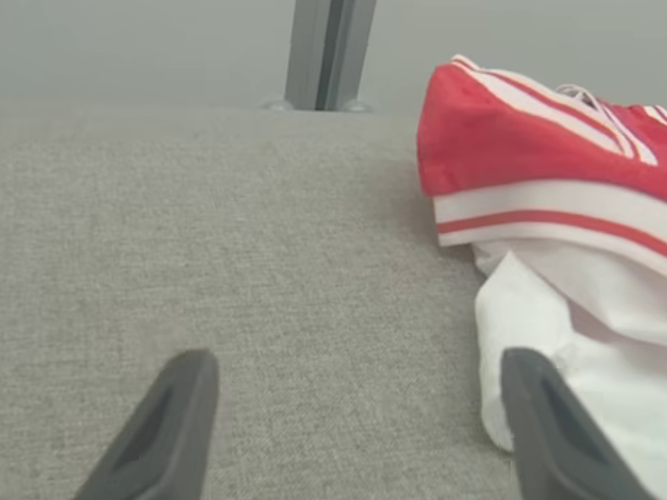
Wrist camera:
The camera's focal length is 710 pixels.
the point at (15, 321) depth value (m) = 0.190
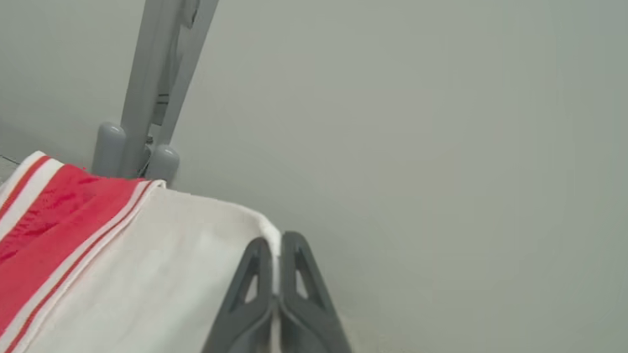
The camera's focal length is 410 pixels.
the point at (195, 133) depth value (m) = 0.568
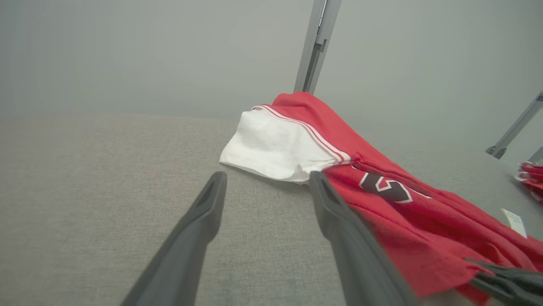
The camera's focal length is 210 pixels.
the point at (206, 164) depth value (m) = 0.265
